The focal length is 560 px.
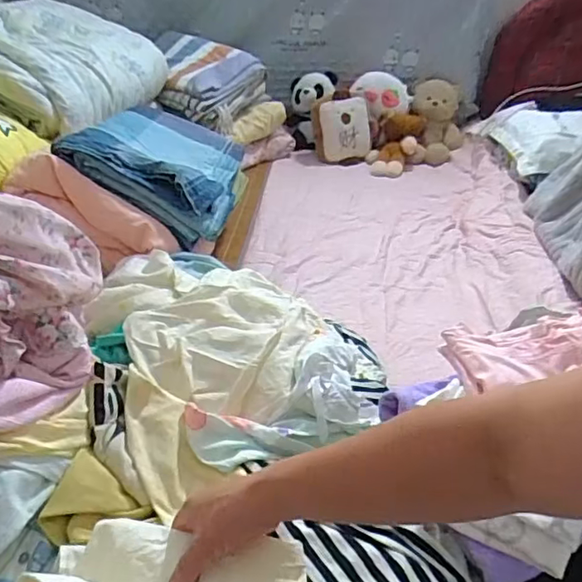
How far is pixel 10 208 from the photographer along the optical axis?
1.893 feet

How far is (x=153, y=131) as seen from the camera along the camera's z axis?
1125 mm

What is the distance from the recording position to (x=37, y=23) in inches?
49.69

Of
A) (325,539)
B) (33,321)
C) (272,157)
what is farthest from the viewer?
(272,157)

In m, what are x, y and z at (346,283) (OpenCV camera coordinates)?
(0.111, -0.015, 1.116)

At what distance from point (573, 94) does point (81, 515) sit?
180.4 cm

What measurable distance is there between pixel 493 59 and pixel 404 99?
0.321m

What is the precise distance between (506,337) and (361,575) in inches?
13.56

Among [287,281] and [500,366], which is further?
[287,281]

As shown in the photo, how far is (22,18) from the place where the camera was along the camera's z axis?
124.1 cm

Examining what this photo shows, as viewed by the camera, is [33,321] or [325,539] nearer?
[325,539]

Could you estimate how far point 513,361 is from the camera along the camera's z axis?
647 mm

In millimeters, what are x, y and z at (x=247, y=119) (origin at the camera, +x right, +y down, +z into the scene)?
(-125, -486, 1609)

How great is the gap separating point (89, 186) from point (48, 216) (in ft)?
0.986

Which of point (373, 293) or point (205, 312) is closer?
point (205, 312)

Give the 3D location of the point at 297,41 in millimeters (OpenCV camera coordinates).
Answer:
(18, -766, 1746)

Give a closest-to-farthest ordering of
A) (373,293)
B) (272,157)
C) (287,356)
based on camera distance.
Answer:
(287,356) → (373,293) → (272,157)

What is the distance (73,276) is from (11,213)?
9.0 centimetres

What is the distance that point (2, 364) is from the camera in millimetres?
554

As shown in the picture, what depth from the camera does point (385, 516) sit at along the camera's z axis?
430 mm

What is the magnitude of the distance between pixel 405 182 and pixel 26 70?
3.309ft

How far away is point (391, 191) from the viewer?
158.0 centimetres

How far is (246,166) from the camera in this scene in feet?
5.375
